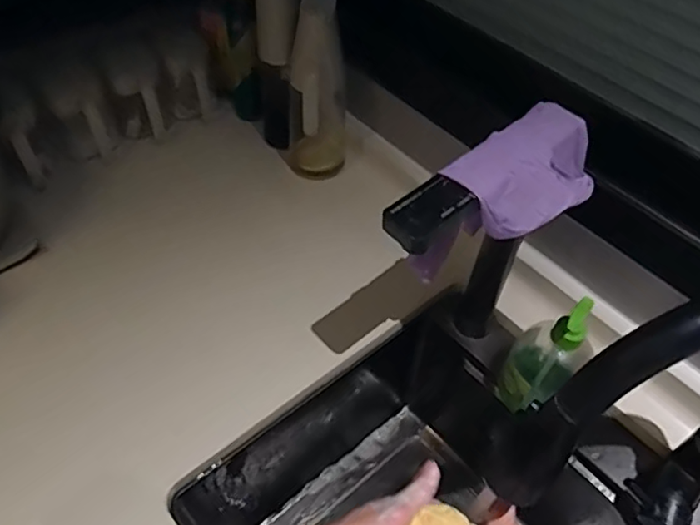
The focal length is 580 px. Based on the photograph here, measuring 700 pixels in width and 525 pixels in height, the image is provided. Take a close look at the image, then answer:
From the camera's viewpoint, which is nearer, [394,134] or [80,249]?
[80,249]

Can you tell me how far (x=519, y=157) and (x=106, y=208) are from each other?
0.591 meters

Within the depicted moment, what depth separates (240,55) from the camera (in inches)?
34.58

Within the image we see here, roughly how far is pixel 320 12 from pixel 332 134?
215 millimetres

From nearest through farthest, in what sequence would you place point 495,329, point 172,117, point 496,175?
1. point 496,175
2. point 495,329
3. point 172,117

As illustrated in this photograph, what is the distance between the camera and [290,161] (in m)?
0.901

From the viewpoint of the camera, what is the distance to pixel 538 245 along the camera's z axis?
722 mm

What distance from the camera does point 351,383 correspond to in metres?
0.737

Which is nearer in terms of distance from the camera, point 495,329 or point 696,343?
point 696,343

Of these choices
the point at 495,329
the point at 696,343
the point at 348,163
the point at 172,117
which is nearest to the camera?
the point at 696,343

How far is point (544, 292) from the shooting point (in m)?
0.675

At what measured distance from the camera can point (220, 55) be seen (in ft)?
2.901

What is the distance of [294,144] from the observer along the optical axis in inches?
35.25

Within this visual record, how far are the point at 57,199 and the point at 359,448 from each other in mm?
545

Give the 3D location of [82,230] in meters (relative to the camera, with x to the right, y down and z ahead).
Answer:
(-0.356, -0.043, 0.793)

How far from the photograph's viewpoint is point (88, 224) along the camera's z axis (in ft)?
2.636

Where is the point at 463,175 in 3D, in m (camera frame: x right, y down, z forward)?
(0.090, -0.068, 0.457)

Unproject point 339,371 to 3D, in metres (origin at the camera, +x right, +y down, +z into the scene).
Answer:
(-0.012, 0.123, 0.655)

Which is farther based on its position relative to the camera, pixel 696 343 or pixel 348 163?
pixel 348 163

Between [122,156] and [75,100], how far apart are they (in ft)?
0.339

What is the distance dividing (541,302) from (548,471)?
0.312 m

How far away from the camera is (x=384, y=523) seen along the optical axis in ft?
1.392

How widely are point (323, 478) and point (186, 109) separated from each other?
0.610 m
